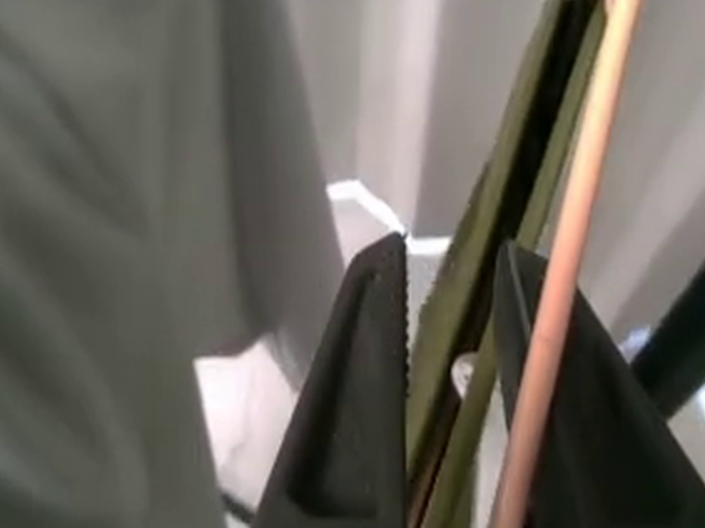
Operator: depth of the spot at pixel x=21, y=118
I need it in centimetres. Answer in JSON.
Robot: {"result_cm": 30.2}
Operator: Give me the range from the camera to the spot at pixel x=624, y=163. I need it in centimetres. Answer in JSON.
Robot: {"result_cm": 101.7}
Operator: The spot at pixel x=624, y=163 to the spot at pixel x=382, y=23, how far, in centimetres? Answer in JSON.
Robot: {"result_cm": 37.0}
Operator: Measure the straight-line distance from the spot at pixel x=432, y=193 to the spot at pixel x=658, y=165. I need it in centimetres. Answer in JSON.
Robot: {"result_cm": 38.1}
